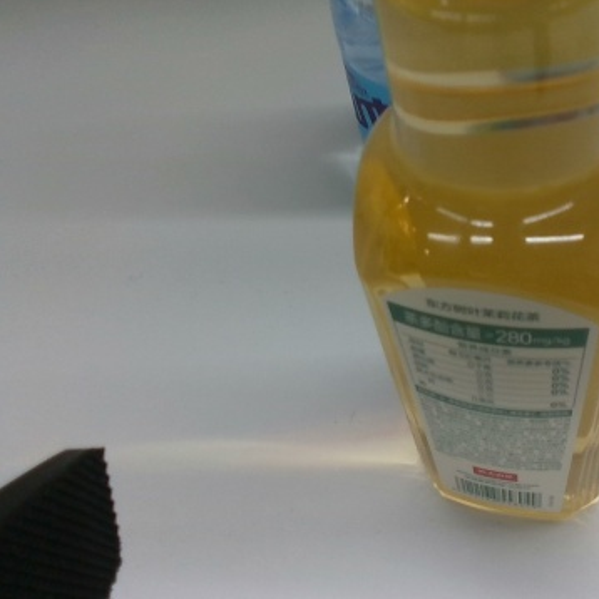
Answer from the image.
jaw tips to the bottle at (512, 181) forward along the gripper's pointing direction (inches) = 1.4
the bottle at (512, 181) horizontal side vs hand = right
